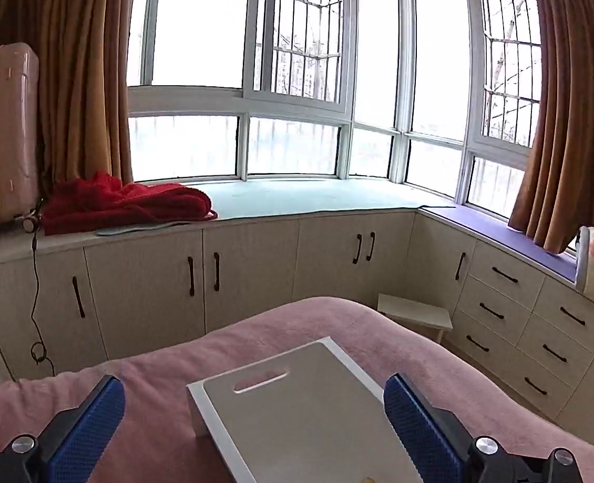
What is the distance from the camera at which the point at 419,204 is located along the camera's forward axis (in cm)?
157.0

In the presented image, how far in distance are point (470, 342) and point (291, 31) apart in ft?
5.924

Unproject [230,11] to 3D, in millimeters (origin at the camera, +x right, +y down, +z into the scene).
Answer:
(-277, -1179, 1306)

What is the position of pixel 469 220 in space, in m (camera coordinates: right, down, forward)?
(0.854, -0.127, 1.440)

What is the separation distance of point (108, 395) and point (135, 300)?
2.911ft

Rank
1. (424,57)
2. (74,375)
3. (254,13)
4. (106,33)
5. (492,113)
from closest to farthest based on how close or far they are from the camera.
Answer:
(74,375) < (106,33) < (254,13) < (492,113) < (424,57)

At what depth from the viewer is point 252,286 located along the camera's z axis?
1.095 m

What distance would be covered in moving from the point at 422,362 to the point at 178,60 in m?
1.506

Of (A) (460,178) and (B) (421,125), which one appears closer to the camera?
(A) (460,178)

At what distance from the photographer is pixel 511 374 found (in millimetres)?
1092

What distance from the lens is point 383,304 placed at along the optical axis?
1381 mm

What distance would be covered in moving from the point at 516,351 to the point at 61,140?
1.930 metres

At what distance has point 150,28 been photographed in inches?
44.15

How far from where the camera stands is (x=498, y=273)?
1166 millimetres

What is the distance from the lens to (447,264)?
1.377 meters

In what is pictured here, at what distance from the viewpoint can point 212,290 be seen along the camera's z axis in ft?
3.299

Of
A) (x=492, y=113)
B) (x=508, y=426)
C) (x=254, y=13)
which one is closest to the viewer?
(x=508, y=426)

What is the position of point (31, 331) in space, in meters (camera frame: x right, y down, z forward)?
(-0.763, 0.235, 0.673)

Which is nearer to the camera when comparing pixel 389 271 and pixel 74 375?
pixel 74 375

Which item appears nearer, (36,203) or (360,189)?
(36,203)

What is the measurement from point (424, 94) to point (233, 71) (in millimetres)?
1335

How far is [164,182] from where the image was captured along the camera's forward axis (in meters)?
1.396

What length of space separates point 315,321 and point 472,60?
1958 mm
